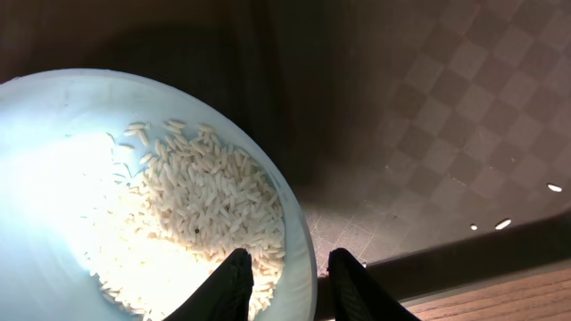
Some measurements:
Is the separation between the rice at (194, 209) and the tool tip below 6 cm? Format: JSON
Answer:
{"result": true}
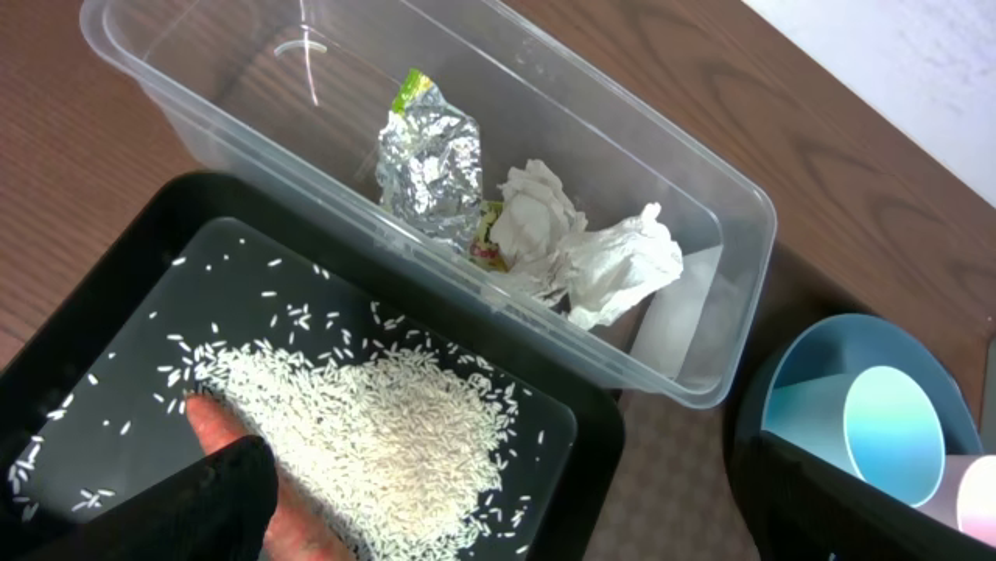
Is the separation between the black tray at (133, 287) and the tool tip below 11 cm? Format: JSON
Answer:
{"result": false}
